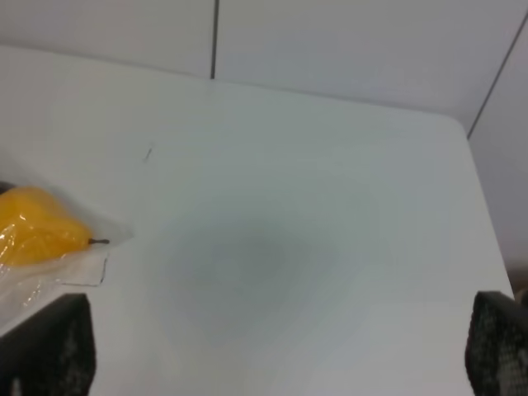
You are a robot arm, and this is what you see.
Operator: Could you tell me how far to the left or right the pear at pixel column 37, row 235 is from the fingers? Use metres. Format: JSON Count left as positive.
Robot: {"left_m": 0.206}
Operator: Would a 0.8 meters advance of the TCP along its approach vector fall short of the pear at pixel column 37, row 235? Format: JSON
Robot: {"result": false}
